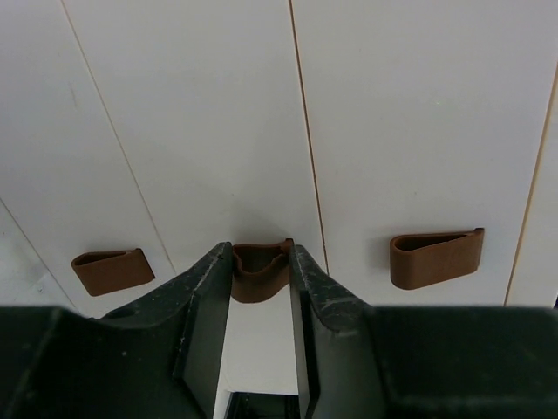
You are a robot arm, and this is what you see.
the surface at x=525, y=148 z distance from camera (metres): 0.116
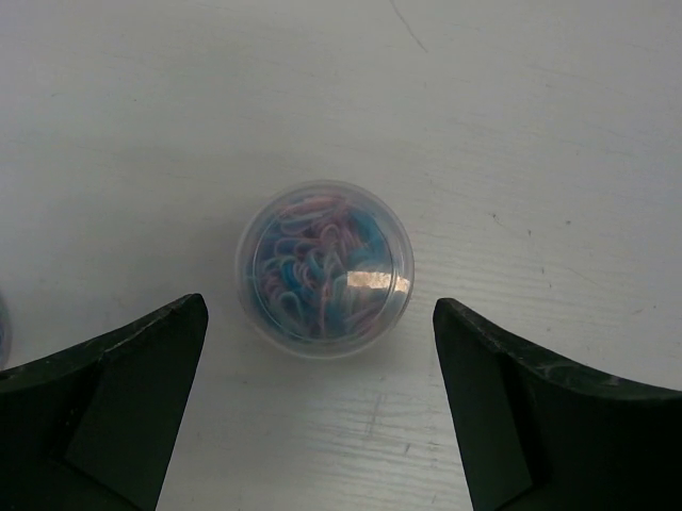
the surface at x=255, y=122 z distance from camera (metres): 0.189
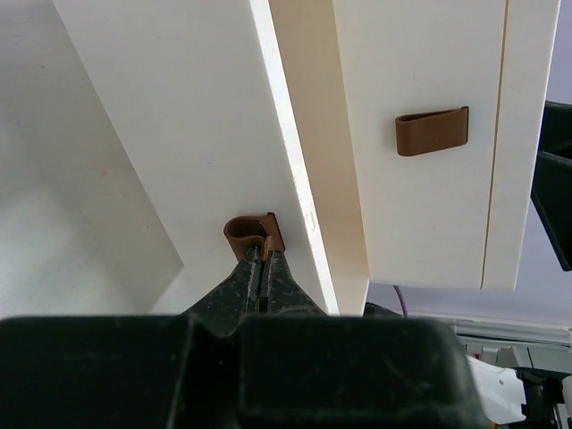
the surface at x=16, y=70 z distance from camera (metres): 0.179
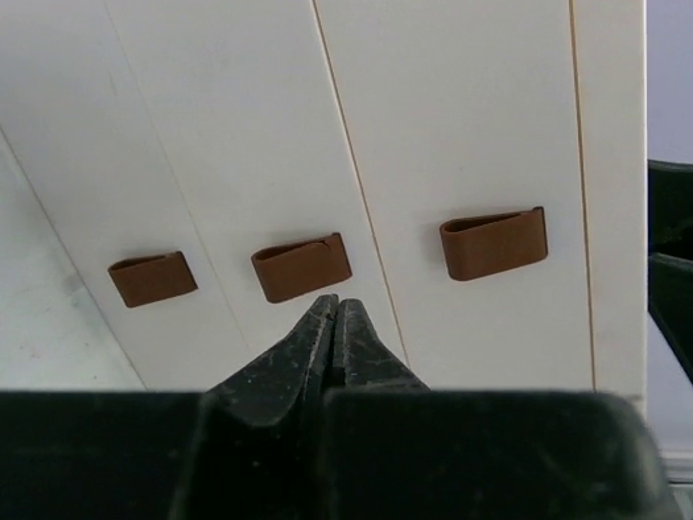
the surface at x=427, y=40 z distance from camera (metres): 0.162
